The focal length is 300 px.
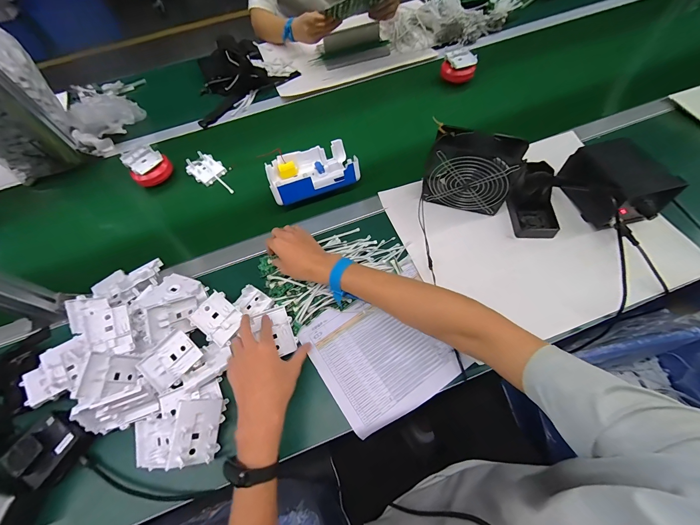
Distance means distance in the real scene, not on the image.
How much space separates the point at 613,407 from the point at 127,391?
0.549 meters

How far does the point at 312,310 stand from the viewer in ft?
1.673

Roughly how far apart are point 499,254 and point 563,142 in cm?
31.9

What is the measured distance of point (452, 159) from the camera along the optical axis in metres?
0.498

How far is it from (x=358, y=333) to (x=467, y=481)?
0.269 meters

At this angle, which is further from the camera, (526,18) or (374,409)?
(526,18)

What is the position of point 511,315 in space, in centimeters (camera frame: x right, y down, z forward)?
(32.9, 10.8, 60.3)

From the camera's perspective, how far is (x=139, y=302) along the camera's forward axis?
0.498m

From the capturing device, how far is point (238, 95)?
2.742ft

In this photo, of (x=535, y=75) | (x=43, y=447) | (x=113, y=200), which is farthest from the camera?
(x=535, y=75)

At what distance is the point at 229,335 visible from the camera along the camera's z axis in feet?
1.589

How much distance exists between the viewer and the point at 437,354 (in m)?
0.470

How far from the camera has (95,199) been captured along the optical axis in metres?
0.830

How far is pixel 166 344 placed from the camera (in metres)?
0.461

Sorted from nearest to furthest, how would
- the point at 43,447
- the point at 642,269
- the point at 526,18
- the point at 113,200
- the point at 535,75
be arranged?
the point at 43,447 < the point at 642,269 < the point at 113,200 < the point at 526,18 < the point at 535,75

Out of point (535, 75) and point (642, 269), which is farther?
point (535, 75)

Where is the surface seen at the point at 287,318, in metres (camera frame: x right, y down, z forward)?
(-0.105, 0.094, 0.495)

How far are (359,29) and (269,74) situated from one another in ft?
0.943

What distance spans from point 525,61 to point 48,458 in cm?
174.5

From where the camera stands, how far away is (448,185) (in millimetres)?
549

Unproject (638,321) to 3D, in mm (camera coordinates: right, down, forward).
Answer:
(628, 128, 642)

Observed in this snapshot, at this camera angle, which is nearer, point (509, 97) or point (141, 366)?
point (141, 366)

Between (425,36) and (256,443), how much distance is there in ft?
3.585
